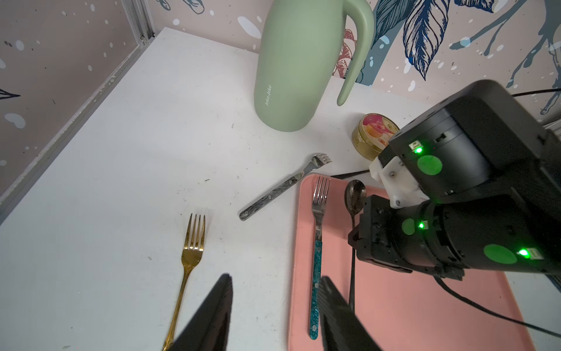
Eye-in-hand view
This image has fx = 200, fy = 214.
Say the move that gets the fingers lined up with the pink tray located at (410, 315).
197 millimetres to the right, 220 millimetres down
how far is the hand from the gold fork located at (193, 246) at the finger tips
221 millimetres
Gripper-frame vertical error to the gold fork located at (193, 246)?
125 millimetres down
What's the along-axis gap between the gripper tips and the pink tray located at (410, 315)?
107 millimetres
